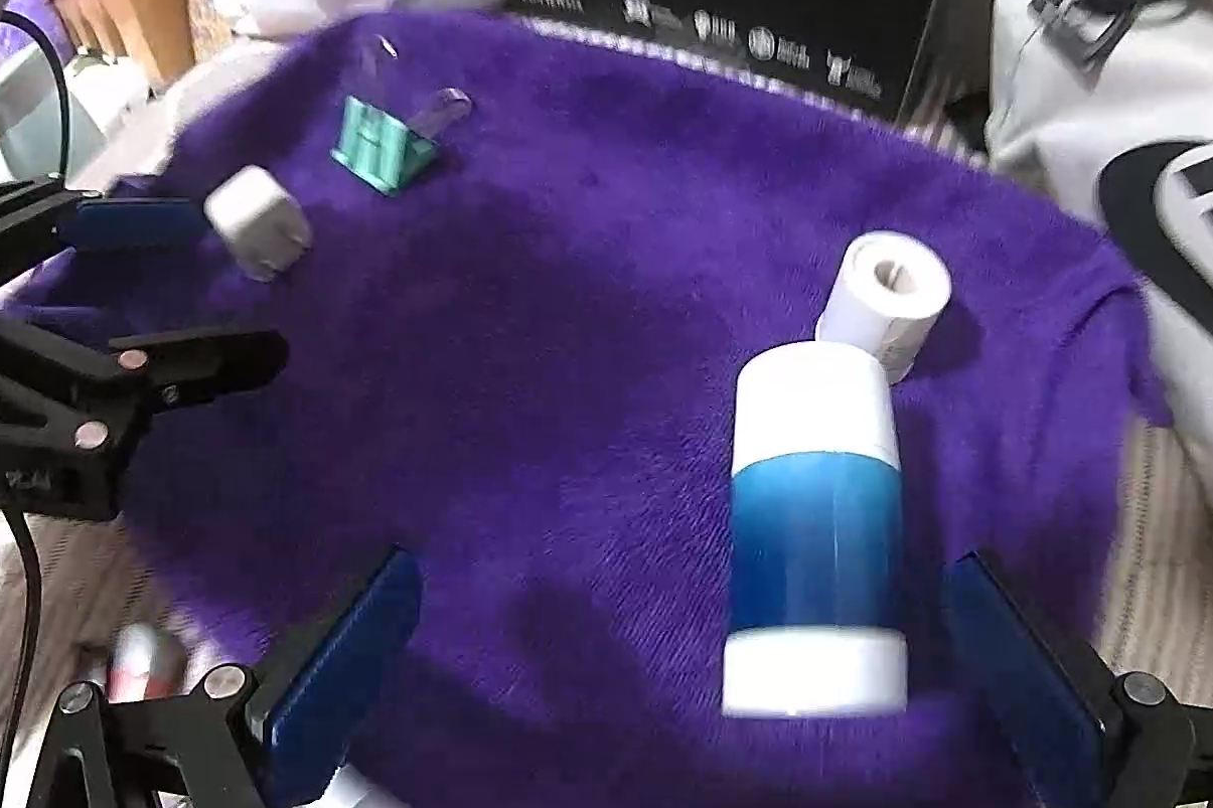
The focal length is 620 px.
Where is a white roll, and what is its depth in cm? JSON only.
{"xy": [893, 286], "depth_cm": 15.8}
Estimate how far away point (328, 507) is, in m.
0.139
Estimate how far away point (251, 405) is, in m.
0.152
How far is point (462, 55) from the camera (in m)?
0.215
